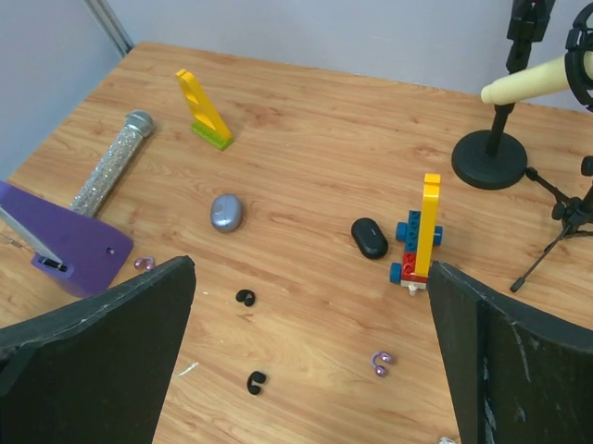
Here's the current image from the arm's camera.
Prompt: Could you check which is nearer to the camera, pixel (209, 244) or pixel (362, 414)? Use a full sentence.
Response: When pixel (209, 244) and pixel (362, 414) are compared by distance to the camera, the closer is pixel (362, 414).

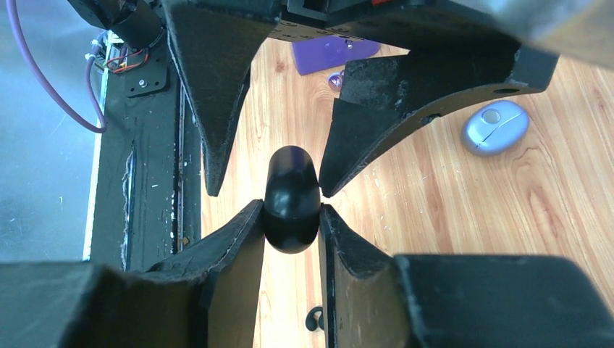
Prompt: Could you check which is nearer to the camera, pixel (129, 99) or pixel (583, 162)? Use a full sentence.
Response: When pixel (129, 99) and pixel (583, 162) are compared by distance to the camera, the closer is pixel (583, 162).

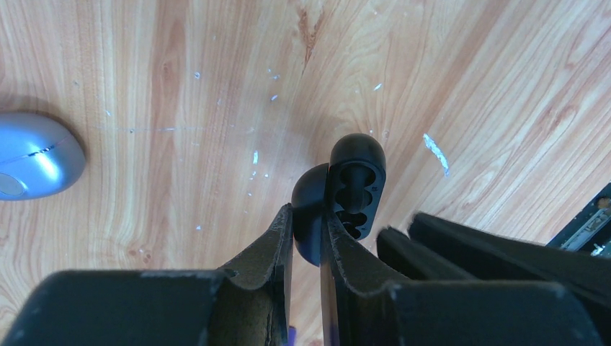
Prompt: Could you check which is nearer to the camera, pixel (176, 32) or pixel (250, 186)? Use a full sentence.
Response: When pixel (176, 32) and pixel (250, 186) are compared by distance to the camera, the closer is pixel (176, 32).

